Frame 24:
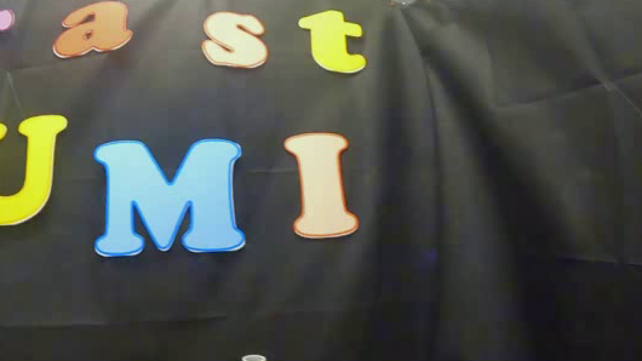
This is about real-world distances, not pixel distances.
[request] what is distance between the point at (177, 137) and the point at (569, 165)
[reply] ~87.8 cm
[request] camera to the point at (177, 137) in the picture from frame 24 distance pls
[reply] ~92.4 cm
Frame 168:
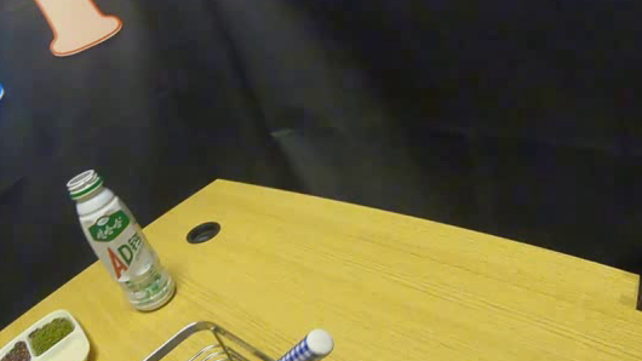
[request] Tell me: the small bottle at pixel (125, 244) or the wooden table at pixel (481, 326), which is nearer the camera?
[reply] the wooden table
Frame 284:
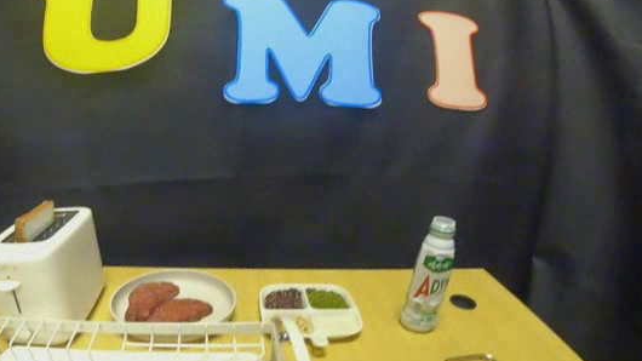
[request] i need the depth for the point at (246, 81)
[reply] ~80.3 cm
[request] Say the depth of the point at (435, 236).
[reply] ~54.6 cm
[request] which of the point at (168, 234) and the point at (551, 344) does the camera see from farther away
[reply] the point at (168, 234)
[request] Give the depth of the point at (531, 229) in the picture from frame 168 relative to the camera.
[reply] ~67.3 cm
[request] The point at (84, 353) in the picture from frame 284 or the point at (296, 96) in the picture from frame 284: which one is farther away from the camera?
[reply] the point at (296, 96) in the picture from frame 284
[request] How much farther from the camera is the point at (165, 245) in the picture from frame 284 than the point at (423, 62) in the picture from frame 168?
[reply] 11.7 cm
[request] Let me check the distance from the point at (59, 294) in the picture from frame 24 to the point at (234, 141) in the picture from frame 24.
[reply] ~59.7 cm
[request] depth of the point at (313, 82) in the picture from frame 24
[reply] ~111.4 cm
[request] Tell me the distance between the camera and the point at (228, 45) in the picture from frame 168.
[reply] ~87.9 cm
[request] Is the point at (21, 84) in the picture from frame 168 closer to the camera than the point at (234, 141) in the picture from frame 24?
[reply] yep
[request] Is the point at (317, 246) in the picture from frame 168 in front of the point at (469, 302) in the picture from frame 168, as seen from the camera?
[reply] nope
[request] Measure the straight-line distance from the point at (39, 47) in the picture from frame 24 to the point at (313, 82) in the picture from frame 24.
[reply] ~78.7 cm
